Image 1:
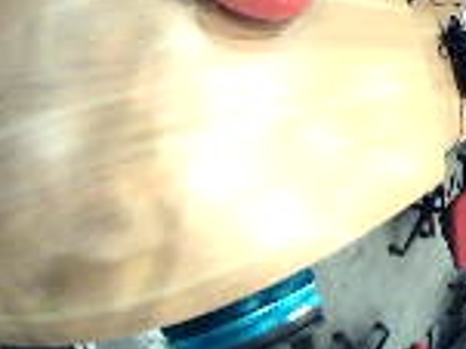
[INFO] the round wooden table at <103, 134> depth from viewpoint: 8 inches
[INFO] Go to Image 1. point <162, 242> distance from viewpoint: 8 inches
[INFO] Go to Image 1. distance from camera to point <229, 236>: 9 inches
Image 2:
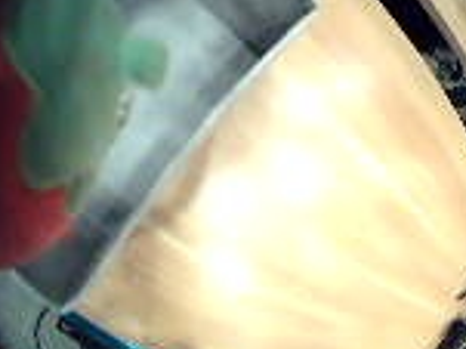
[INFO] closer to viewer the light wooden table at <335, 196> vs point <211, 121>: point <211, 121>
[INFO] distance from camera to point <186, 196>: 13 inches
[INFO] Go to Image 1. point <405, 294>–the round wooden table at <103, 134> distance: 77 inches
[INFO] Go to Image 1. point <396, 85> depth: 10 inches
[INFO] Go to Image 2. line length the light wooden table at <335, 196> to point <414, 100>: 10 inches
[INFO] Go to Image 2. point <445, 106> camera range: 14 inches
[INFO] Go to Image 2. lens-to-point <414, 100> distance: 14 inches
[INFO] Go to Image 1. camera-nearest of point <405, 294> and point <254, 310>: point <254, 310>
